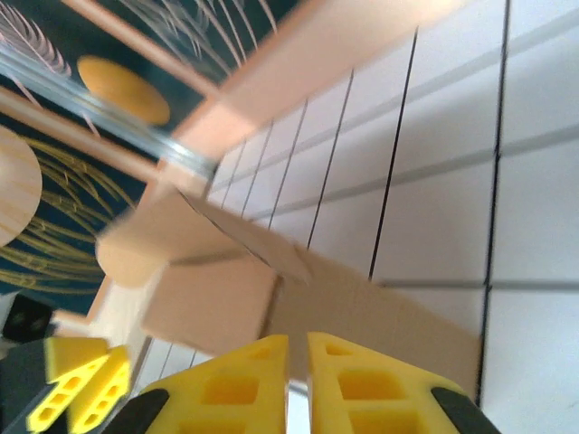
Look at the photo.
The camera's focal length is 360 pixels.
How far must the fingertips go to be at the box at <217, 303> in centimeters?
Approximately 8.6 centimetres.
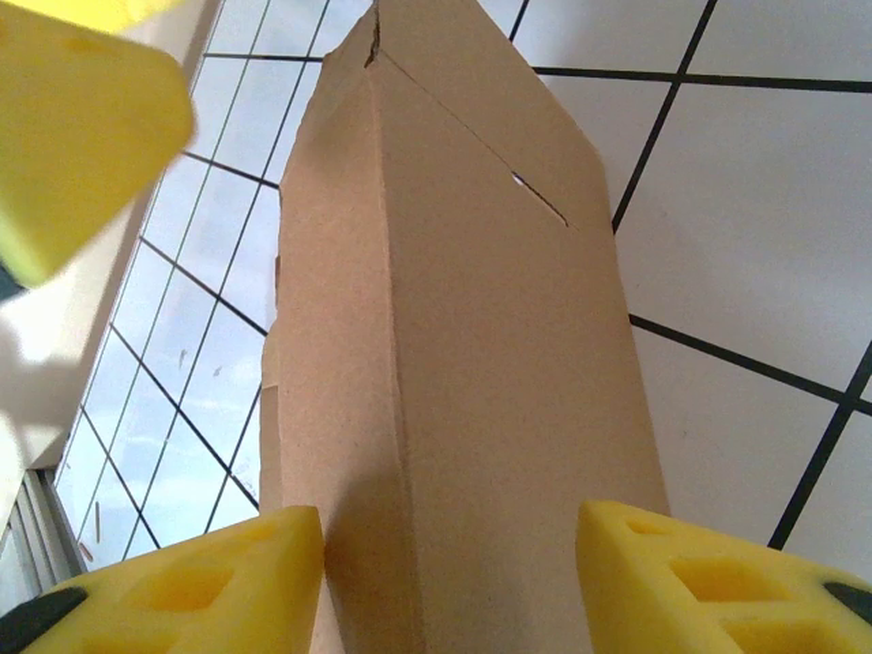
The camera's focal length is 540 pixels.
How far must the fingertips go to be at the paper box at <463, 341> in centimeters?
Approximately 3.6 centimetres.
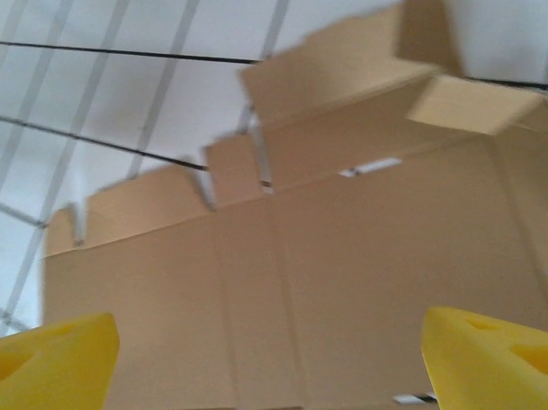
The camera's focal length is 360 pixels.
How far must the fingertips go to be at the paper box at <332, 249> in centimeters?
Approximately 16.0 centimetres.
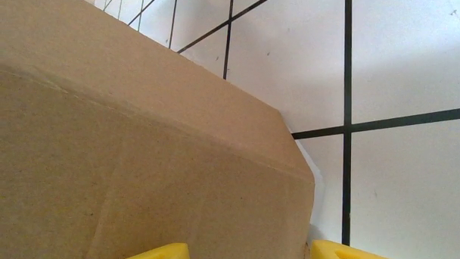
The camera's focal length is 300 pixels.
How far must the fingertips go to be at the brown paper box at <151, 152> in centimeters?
Approximately 4.4 centimetres.
